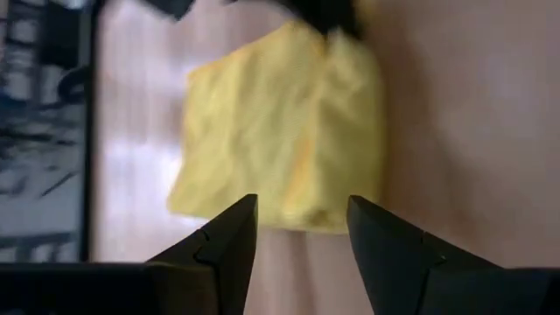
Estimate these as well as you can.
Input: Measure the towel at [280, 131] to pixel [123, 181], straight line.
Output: Best guess: 30 cm.
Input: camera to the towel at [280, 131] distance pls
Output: 19 cm.
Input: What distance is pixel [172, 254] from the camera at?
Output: Pixel [172, 254] sits about 6 cm away.
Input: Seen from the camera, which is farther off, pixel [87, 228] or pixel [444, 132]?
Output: Pixel [87, 228] is deeper.
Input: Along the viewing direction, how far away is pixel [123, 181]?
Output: Looks like 39 cm.
